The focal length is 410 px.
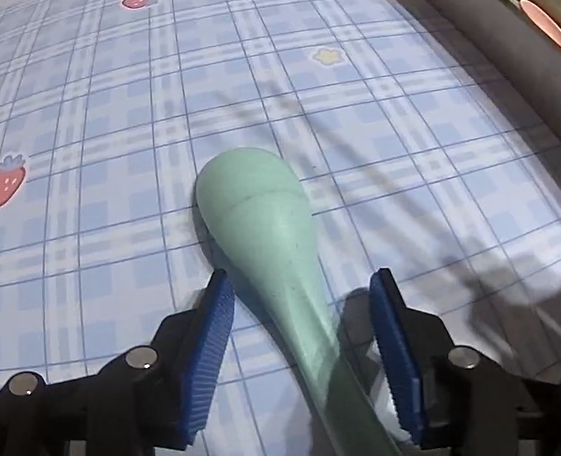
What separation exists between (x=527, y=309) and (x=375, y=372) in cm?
6.0

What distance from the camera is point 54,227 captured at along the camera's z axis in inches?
5.79

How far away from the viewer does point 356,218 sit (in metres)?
0.15

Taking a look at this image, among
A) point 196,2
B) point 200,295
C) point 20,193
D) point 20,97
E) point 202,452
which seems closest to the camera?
point 202,452

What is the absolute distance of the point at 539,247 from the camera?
0.448 ft

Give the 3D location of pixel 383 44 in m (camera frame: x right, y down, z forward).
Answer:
(0.056, -0.100, 0.202)

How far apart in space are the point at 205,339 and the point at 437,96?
15.7 centimetres

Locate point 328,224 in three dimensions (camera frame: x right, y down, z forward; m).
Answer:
(0.017, -0.001, 0.146)

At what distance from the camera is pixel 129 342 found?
125 millimetres

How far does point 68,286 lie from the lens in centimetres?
13.5

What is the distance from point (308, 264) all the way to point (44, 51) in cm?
22.1

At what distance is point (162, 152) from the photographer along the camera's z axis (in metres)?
0.17

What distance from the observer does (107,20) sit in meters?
0.23

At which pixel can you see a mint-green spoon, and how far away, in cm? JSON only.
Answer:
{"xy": [263, 221], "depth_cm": 12.7}

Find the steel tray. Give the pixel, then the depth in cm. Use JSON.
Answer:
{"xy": [533, 49], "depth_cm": 15.6}

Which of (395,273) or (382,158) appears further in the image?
(382,158)

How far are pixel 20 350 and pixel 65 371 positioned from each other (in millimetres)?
22

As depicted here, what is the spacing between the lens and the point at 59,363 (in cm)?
12.0

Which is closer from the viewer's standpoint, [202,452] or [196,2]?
[202,452]
